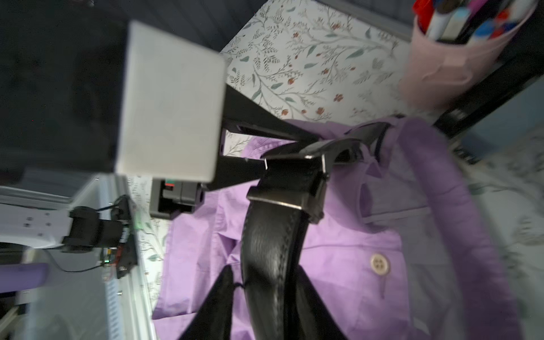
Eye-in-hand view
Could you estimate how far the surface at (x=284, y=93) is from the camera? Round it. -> 42 cm
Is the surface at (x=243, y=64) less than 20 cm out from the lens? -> no
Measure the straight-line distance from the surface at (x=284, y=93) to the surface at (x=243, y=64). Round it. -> 17 cm
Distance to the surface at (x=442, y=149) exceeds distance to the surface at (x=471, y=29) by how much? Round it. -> 4 cm
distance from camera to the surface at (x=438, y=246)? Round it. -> 24 cm
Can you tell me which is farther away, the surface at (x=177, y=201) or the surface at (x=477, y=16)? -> the surface at (x=477, y=16)
